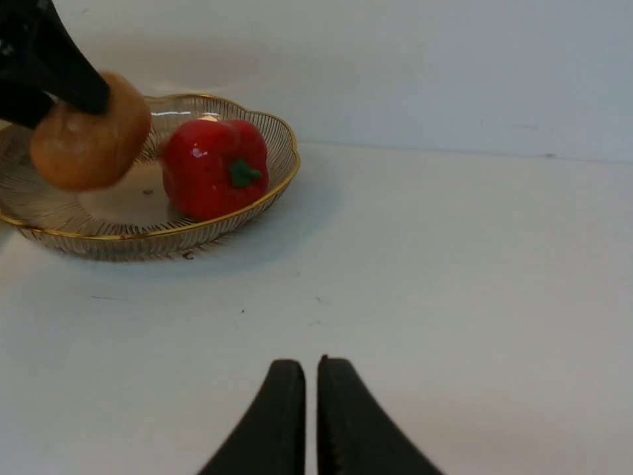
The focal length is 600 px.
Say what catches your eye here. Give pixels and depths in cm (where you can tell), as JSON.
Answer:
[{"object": "plate", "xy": [57, 231]}, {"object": "potato", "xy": [90, 148], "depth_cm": 34.9}]

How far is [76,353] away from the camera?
32.7 centimetres

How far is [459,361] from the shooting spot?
1.086ft

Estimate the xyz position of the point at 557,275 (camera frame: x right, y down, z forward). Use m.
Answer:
(0.159, 0.025, 0.402)

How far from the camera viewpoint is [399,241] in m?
0.432

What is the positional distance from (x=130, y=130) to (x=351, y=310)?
174mm

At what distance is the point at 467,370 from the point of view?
32.6cm

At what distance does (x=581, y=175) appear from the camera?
0.528m

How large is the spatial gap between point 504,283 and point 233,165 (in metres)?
0.197

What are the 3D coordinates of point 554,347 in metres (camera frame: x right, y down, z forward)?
(0.134, 0.062, 0.344)

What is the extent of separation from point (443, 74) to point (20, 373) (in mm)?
400

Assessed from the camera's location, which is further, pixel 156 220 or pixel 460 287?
pixel 156 220

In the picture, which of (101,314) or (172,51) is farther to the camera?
(172,51)

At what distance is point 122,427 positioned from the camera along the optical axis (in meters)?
0.286

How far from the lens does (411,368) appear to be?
326 millimetres

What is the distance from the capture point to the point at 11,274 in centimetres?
38.6

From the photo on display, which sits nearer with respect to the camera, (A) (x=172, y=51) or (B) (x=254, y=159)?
(B) (x=254, y=159)

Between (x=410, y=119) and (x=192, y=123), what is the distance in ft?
0.703
